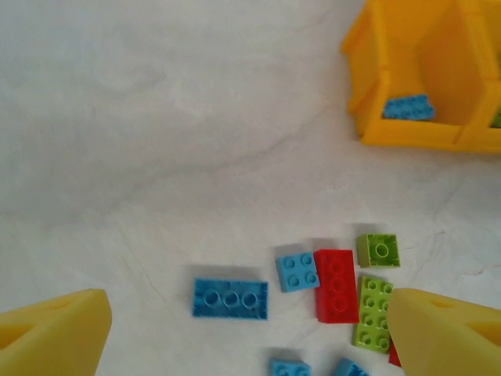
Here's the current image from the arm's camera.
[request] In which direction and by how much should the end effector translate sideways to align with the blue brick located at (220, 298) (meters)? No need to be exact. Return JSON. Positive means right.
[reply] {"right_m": -0.02}
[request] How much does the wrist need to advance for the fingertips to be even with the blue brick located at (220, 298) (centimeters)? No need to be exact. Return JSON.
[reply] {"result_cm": 12}
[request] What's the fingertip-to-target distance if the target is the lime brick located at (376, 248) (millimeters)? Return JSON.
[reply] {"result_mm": 245}
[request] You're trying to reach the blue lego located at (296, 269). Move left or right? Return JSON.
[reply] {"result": "right"}
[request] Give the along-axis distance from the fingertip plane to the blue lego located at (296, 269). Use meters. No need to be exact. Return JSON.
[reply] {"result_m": 0.15}
